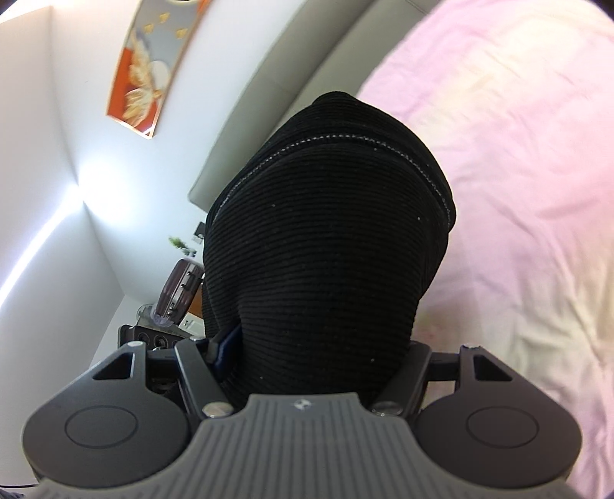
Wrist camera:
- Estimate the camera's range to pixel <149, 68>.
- about 1.23 metres
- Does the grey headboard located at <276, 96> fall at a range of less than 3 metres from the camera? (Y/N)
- Y
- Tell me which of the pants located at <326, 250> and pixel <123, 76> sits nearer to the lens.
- the pants located at <326, 250>
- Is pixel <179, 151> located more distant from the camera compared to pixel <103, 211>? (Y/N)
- N
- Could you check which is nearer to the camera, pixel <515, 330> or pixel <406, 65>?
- pixel <515, 330>
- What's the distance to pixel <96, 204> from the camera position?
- about 2.13 metres
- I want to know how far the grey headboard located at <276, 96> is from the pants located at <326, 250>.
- about 1.37 metres
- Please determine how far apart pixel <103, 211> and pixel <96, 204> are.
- about 0.10 metres
